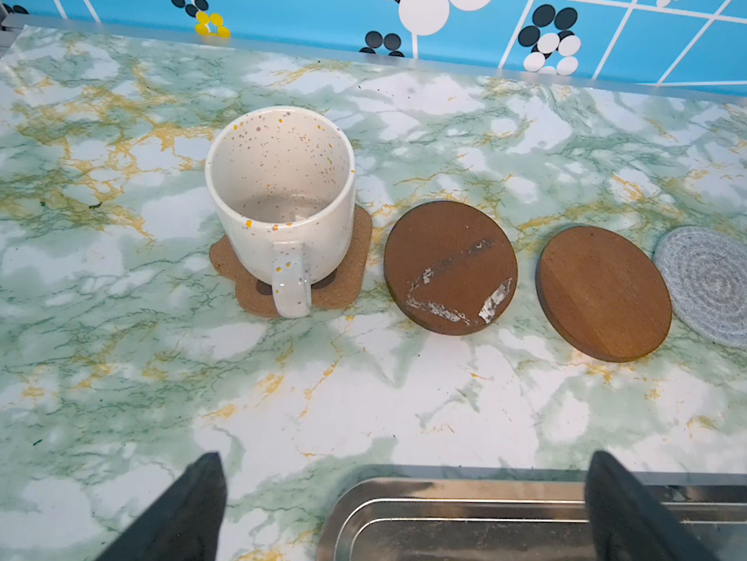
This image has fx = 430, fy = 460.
measured distance the grey woven coaster at pixel (713, 273) to the dark brown disc at pixel (451, 265)	23.4 cm
the dark brown disc at pixel (451, 265) span across	10.8 cm
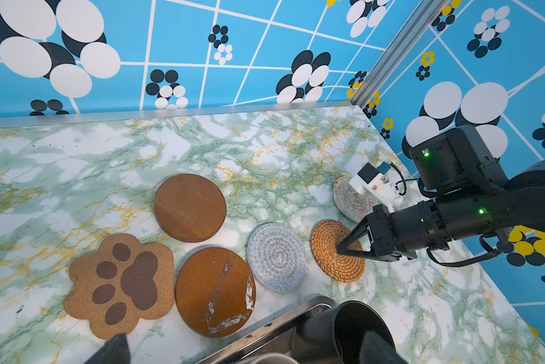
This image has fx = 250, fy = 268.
measured distance the brown paw-shaped coaster at pixel (123, 277) to the scuffed brown disc at pixel (214, 285)	11.4 cm
the scuffed brown disc at pixel (214, 285) span across	10.7 cm
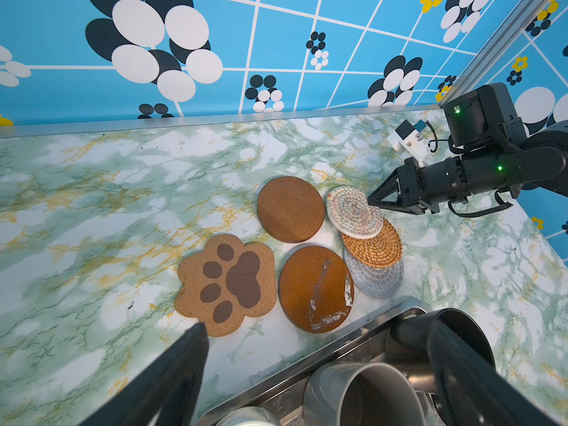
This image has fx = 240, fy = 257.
measured distance the rattan coaster at pixel (376, 252) to the scuffed brown disc at pixel (315, 281)	11.3 cm
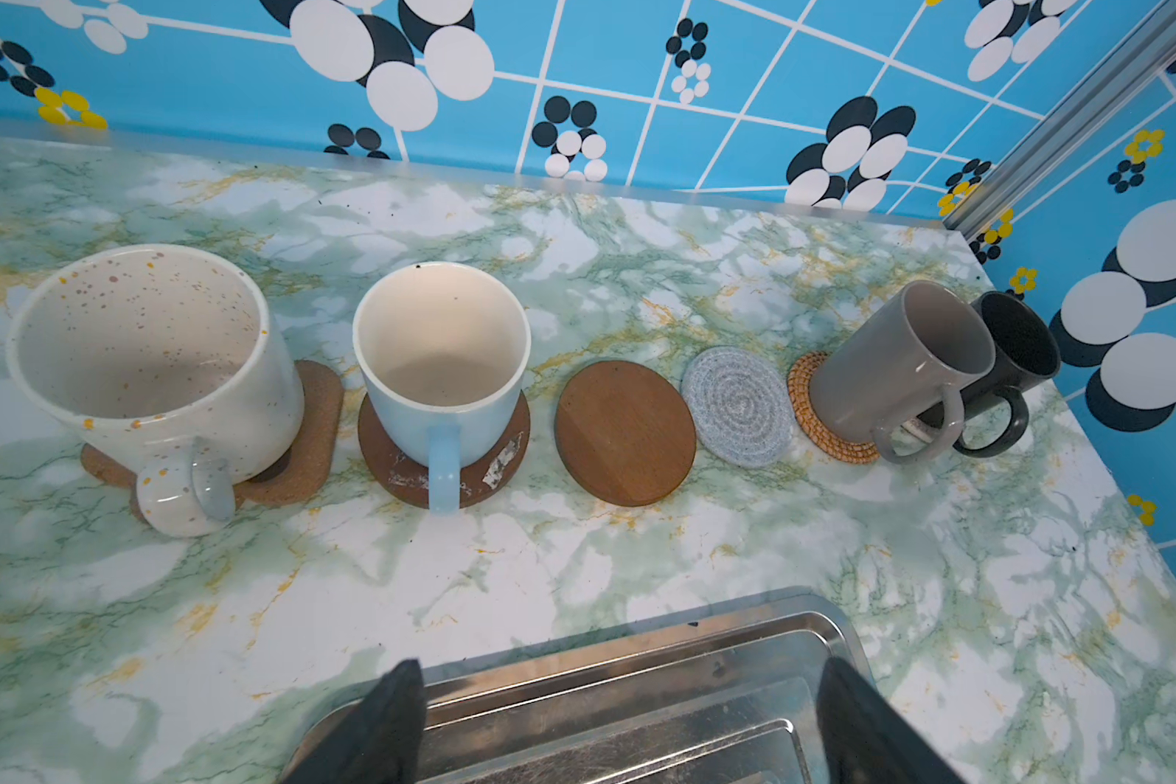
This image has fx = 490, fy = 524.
measured distance the rattan coaster at pixel (861, 454) to the light blue cup at pixel (438, 322)	35.9 cm
